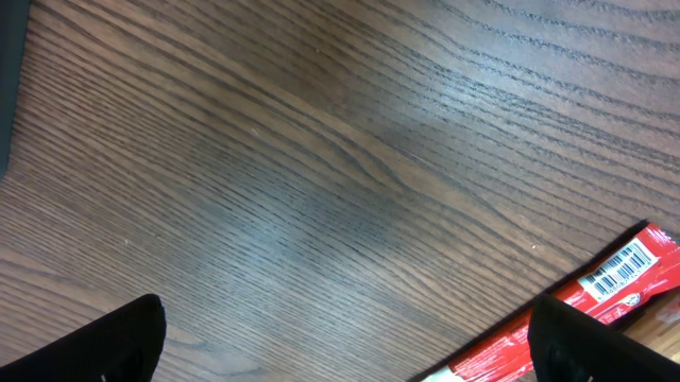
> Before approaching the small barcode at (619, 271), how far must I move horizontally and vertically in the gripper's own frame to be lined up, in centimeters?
Go 13.6 cm right and 3.5 cm down.
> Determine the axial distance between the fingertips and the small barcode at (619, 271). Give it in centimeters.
Approximately 6.1 cm.
